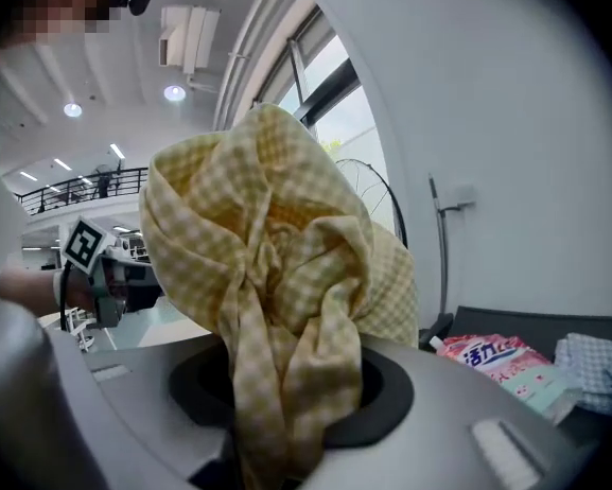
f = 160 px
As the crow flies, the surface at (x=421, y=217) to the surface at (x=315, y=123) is 170.8 cm.
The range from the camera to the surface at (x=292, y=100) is 188.4 cm.
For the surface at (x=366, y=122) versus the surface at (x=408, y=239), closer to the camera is the surface at (x=408, y=239).
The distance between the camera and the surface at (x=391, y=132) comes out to 76.0 cm.
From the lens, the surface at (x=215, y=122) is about 362.8 cm away.
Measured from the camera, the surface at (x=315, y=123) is 169.4 cm away.
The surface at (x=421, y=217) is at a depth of 73.0 cm.
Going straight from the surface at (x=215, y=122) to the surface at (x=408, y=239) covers 555.6 cm.
